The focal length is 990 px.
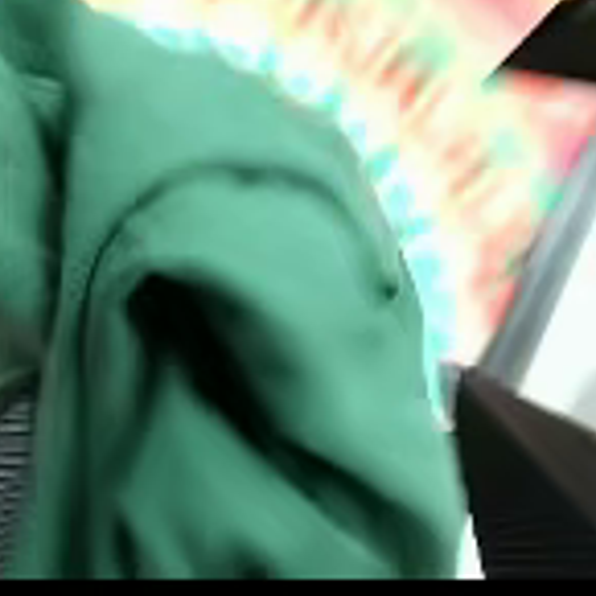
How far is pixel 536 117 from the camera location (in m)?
0.758

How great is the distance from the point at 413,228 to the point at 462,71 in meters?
0.142

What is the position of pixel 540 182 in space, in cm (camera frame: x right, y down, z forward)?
(17.9, -8.6, 74.1)

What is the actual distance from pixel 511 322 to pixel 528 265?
0.051 meters

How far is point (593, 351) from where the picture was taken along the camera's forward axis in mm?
708

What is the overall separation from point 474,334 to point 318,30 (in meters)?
0.227

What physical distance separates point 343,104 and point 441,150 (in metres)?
0.086

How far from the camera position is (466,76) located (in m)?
0.722

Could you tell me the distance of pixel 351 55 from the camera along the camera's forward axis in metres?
0.662

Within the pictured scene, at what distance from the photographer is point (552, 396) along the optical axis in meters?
0.671

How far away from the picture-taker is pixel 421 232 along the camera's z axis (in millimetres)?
660

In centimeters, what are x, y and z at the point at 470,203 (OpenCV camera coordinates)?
(12.0, -6.6, 69.4)

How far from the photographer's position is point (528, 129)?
0.750 m

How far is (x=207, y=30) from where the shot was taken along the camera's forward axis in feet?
1.956

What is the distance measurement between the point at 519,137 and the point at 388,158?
0.136m

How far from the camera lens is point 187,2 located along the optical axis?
0.592 metres

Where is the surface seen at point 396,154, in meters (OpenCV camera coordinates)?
(0.066, -0.097, 0.664)

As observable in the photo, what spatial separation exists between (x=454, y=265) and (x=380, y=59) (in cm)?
15.0
